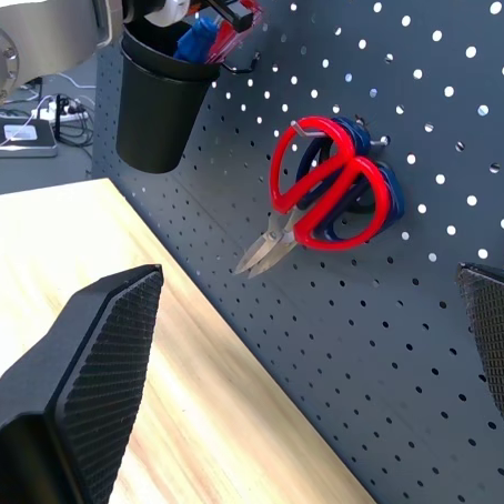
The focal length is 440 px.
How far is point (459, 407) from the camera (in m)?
0.30
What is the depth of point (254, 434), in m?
0.40
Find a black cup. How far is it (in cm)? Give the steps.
Location: (163, 90)
Edges: (121, 94), (203, 99)
Span in pixels = √((203 − 121)² + (99 − 94)²) = 82 px
Actual span ≈ 6.5 cm
Depth = focal length × actual span / span in pixels = 440 × 6.5 / 82 = 34.9 cm
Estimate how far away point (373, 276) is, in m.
0.32
